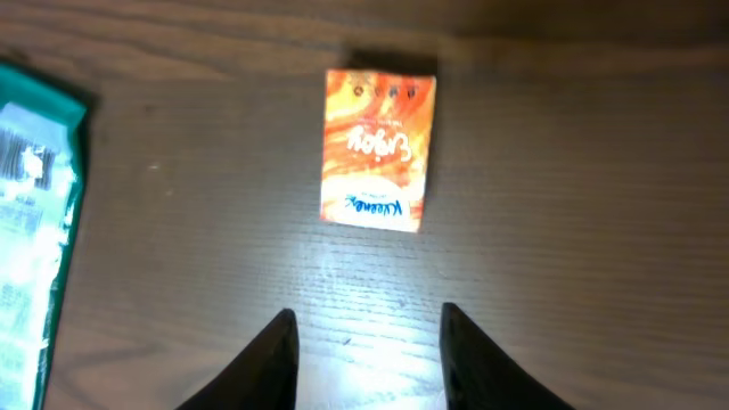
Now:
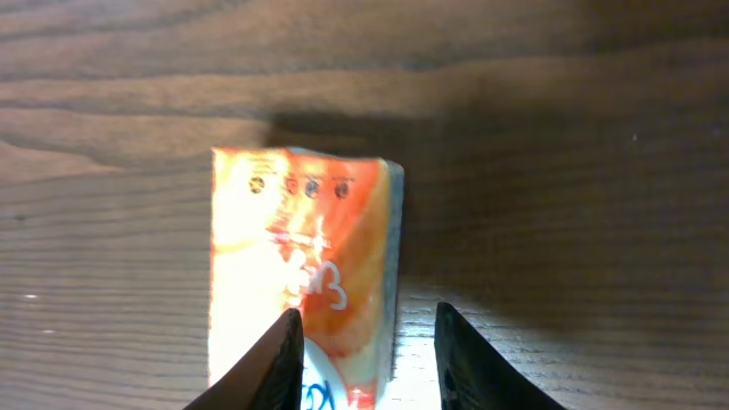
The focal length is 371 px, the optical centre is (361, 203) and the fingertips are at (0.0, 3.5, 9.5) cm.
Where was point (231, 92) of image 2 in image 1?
[333, 34]
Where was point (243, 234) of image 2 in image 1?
[347, 120]
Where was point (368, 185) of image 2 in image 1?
[426, 91]
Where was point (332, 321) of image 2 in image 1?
[401, 167]
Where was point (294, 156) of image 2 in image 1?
[382, 74]
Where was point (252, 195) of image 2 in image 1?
[355, 97]
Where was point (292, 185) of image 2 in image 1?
[379, 91]
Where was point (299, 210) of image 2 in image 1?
[383, 105]
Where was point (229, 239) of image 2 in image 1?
[339, 123]
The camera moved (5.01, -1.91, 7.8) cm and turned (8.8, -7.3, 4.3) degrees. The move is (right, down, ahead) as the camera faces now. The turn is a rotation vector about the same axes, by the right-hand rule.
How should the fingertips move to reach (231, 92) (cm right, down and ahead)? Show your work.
In image 1: (333, 34)
Lens distortion: small
Corrected for the turn = (333, 34) rotated by (-8.8, 7.3, -4.3) degrees = (371, 100)
Shift in x = 371 - 231 = 140 px
Pixels from centre = 371 - 361 = 10 px
Depth = (focal length * move right - pixels from centre * move ahead) / shift = (371 * 5.01 - 10 * 7.8) / 140 = (1858.71 - 78) / 140 = 1780.71 / 140 = 12.7 cm
Right of the camera = (x - centre x) * depth / focal length = (231 - 361) * 12.7 / 371 = -4.5 cm
Down from the camera = (y - centre y) * depth / focal length = (92 - 203) * 12.7 / 371 = -3.8 cm
From the fingertips = (right, down, depth) - fingertips = (-4.5, -3.8, 12.7) - (0.0, 3.5, 9.5) = (-4.5, -7.3, 3.2) cm
Is that point where the fingertips would close? no
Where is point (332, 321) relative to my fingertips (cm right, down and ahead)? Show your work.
In image 1: (401, 167)
Lens distortion: small
Corrected for the turn = (401, 167) rotated by (-8.8, 7.3, -4.3) degrees = (449, 219)
Shift in x = 449 - 332 = 117 px
Pixels from centre = 449 - 361 = 88 px
Depth = (focal length * move right - pixels from centre * move ahead) / shift = (371 * 5.01 - 88 * 7.8) / 117 = (1858.71 - 686.4) / 117 = 1172.31 / 117 = 10.0 cm
Right of the camera = (x - centre x) * depth / focal length = (332 - 361) * 10.0 / 371 = -0.8 cm
Down from the camera = (y - centre y) * depth / focal length = (321 - 203) * 10.0 / 371 = 3.2 cm
From the fingertips = (right, down, depth) - fingertips = (-0.8, 3.2, 10.0) - (0.0, 3.5, 9.5) = (-0.8, -0.3, 0.5) cm
Is that point where the fingertips would close? maybe
